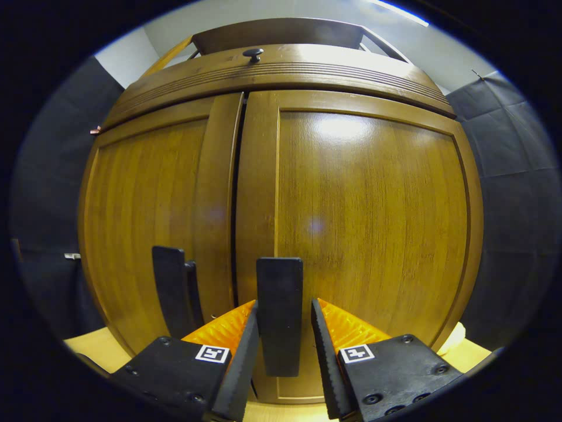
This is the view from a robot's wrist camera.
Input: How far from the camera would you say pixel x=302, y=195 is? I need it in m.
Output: ~0.154 m
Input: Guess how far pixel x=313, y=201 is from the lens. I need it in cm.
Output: ~15.3 cm
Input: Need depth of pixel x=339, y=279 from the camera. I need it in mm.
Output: ~145 mm
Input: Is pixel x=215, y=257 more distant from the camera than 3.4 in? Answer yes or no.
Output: yes
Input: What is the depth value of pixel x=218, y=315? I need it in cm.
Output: ~14.7 cm
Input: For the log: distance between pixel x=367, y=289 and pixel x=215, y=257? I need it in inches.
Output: ~5.5 in
